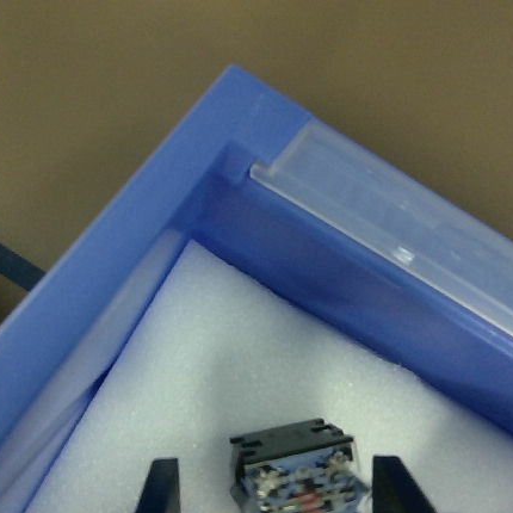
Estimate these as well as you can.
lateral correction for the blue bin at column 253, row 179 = 0.7cm to the left.
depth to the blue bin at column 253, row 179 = 14.5cm.
